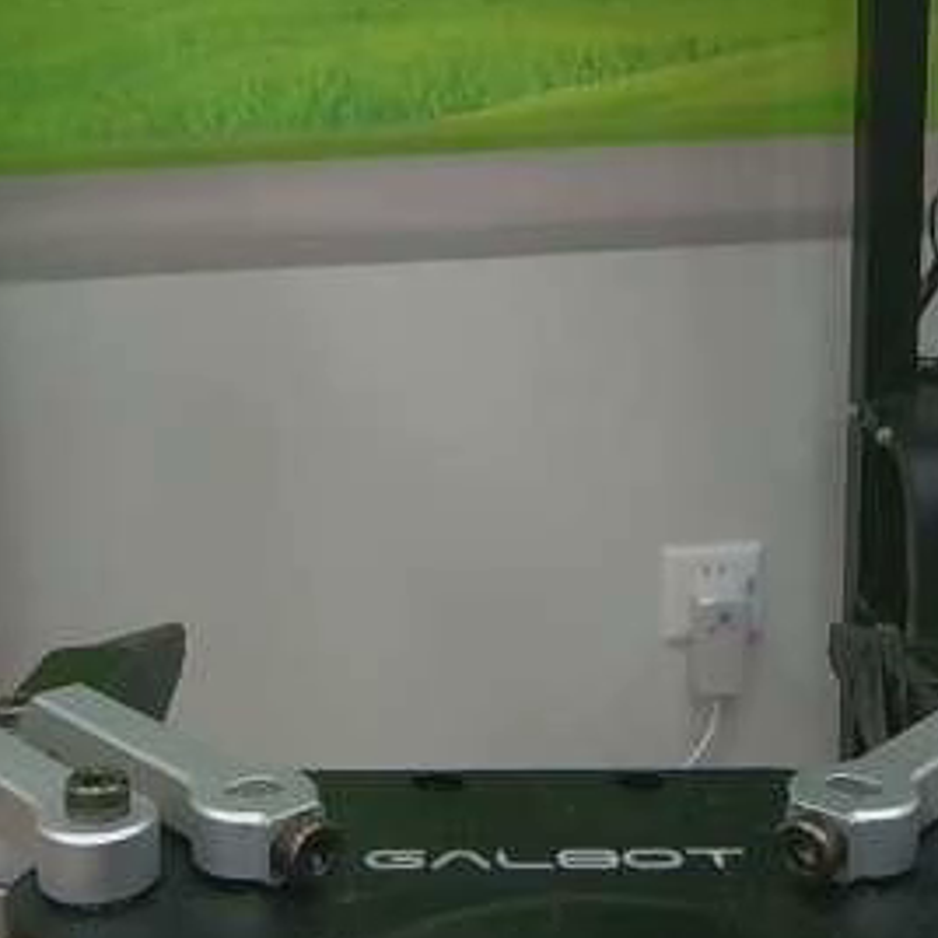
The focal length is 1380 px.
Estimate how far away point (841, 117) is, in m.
1.10
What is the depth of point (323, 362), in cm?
112.2
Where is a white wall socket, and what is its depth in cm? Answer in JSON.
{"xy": [694, 568], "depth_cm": 116.8}
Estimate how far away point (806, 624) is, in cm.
119.1
